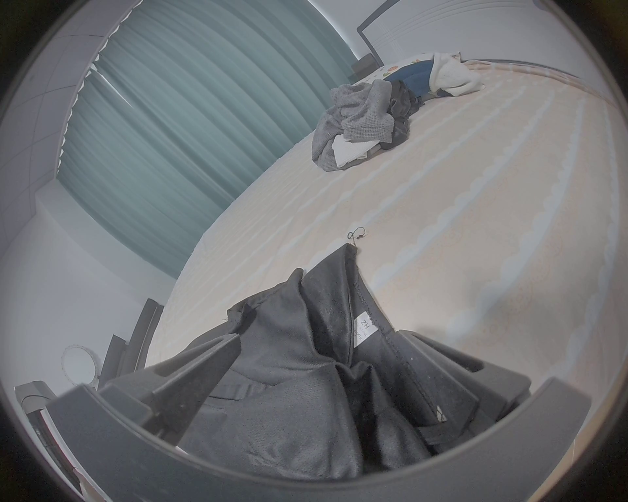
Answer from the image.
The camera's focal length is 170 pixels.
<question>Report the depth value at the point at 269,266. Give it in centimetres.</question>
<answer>The point at 269,266 sits about 28.2 cm away.</answer>
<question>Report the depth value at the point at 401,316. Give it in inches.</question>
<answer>I'd estimate 4.7 in.</answer>
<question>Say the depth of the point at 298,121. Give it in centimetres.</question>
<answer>Approximately 119.8 cm.</answer>
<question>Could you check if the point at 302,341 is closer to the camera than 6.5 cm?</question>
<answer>no</answer>
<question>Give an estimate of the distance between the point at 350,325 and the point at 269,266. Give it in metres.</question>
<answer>Around 0.187 m, point to point.</answer>
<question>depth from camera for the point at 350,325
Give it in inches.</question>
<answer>The camera is 5.2 in from the point at 350,325.</answer>
